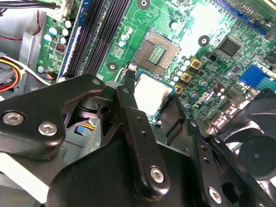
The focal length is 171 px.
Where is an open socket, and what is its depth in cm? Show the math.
Pixel: (157, 53)
Edge pixels: (141, 45), (170, 62)
Span in the image = sqrt((170 - 141)**2 + (62 - 45)**2) = 34 px
Physical span ~ 3.9 cm
Distance from the camera = focal length * physical span / span in the image = 171 * 3.9 / 34 = 19.6 cm
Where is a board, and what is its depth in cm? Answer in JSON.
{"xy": [215, 26], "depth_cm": 17.6}
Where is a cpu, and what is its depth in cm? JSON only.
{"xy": [153, 91], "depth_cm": 14.7}
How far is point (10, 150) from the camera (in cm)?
5.8
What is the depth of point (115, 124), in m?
0.10
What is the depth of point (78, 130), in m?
0.27
